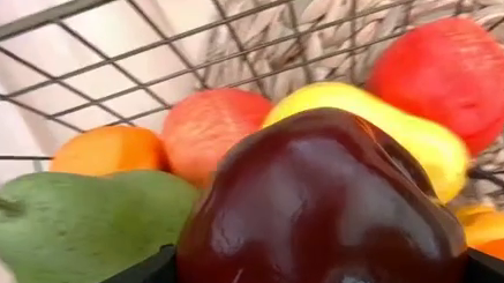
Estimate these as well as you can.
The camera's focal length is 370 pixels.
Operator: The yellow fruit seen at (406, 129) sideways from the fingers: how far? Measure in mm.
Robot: right: 34 mm
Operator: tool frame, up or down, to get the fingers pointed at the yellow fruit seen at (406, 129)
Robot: up
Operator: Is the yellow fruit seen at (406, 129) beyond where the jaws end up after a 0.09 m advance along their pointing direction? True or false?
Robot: false
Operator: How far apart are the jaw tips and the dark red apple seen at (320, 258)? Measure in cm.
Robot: 3.0 cm
